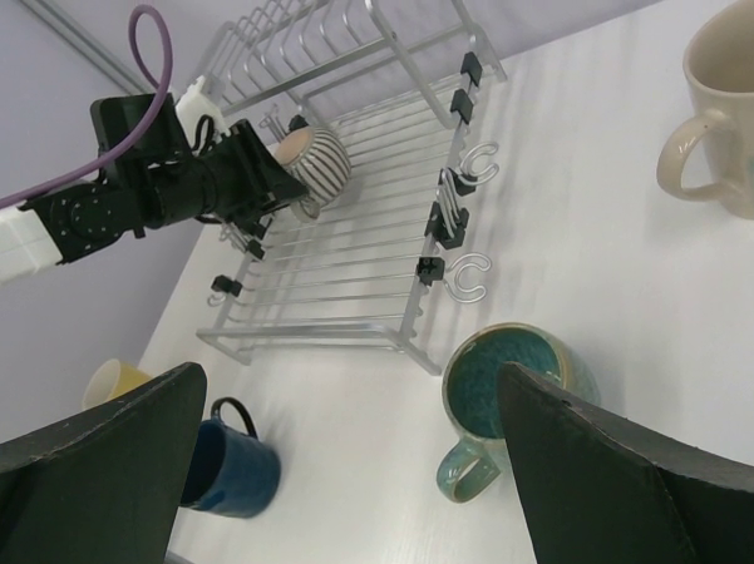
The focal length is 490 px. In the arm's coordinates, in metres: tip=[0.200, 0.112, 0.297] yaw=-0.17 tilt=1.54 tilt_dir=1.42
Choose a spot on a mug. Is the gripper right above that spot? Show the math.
Mug: pixel (474, 463)
Where the gripper would land: (591, 545)
Error right in the image ≈ -0.054 m
Error up in the image ≈ 0.052 m
Image right, in the arm's axes = (cos(yaw), sin(yaw)) = (cos(-0.17), sin(-0.17)) = (0.986, -0.169)
Image up, in the arm's axes = (-sin(yaw), cos(yaw)) = (0.169, 0.986)
Move = error right × image right + error up × image up = -0.054 × (0.986, -0.169) + 0.052 × (0.169, 0.986) = (-0.044, 0.060) m
Target = tip + move = (0.200, 0.112) + (-0.044, 0.060) = (0.156, 0.172) m
Length of the move = √((-0.044)² + 0.060²) = 0.074 m
Lined up (within 0.02 m)? 0.074 ≥ 0.02, so no
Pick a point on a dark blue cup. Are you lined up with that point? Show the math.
Dark blue cup: pixel (233, 470)
Where the gripper would land: (591, 545)
Error right in the image ≈ -0.297 m
Error up in the image ≈ 0.091 m
Image right, in the arm's axes = (cos(yaw), sin(yaw)) = (cos(-0.17), sin(-0.17)) = (0.986, -0.169)
Image up, in the arm's axes = (-sin(yaw), cos(yaw)) = (0.169, 0.986)
Move = error right × image right + error up × image up = -0.297 × (0.986, -0.169) + 0.091 × (0.169, 0.986) = (-0.277, 0.140) m
Target = tip + move = (0.200, 0.112) + (-0.277, 0.140) = (-0.077, 0.252) m
Length of the move = √((-0.277)² + 0.140²) = 0.310 m
Lined up (within 0.02 m)? 0.310 ≥ 0.02, so no
